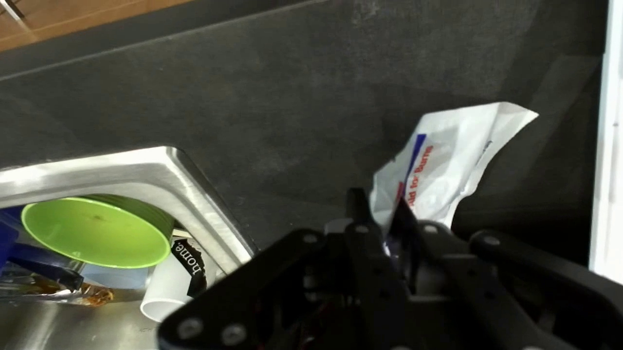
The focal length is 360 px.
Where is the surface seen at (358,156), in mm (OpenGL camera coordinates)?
(29, 12, -218)

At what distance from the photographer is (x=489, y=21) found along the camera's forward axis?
0.510 feet

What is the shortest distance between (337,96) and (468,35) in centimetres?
6.6

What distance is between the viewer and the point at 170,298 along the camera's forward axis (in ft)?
1.45

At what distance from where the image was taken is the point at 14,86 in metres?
0.18

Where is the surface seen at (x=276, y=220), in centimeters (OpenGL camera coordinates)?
(-2.7, -3.5, -27.0)

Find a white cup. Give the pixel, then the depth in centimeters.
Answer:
[165, 287], 45.0 centimeters

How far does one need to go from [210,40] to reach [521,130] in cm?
17.1

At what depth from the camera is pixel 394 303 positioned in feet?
0.27

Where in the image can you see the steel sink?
(160, 163)

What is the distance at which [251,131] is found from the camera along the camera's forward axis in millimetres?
204

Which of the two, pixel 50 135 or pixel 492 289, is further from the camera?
pixel 50 135

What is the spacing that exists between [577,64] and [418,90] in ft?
0.24

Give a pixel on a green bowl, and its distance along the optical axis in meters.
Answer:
(97,234), 0.389 meters

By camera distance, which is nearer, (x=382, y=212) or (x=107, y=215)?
(x=382, y=212)

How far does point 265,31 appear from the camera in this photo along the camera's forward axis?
16.0 centimetres

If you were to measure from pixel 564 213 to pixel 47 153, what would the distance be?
0.34 m

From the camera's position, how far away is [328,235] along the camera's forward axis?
0.428 ft

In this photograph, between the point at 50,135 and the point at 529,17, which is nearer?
the point at 529,17

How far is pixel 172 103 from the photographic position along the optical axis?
0.19 m
